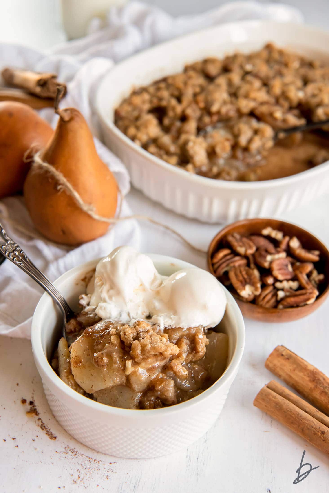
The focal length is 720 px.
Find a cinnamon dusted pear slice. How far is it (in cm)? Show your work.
Position in the image: (98, 358)
Opposite edges: (96, 391), (100, 321)
Size in the image = √((100 − 96)² + (391 − 321)²) = 70 px
Real size ≈ 3.5 cm
Distance from the camera = focal length × real size / size in the image = 720 × 3.5 / 70 = 36.0 cm
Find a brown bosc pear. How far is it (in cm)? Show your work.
Position in the image: (79, 176)
Opposite edges: (70, 244), (72, 108)
Size in the image = √((72 − 70)² + (244 − 108)²) = 136 px
Real size ≈ 8.3 cm
Distance from the camera = focal length × real size / size in the image = 720 × 8.3 / 136 = 43.9 cm
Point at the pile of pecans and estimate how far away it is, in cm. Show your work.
Position in the image: (268, 269)
Opposite edges: (213, 254), (322, 282)
Size in the image = √((322 − 213)² + (282 − 254)²) = 113 px
Real size ≈ 6.9 cm
Distance from the camera = focal length × real size / size in the image = 720 × 6.9 / 113 = 44.0 cm
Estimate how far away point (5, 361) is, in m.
0.412
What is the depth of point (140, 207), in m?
0.516
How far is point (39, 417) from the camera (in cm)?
39.0
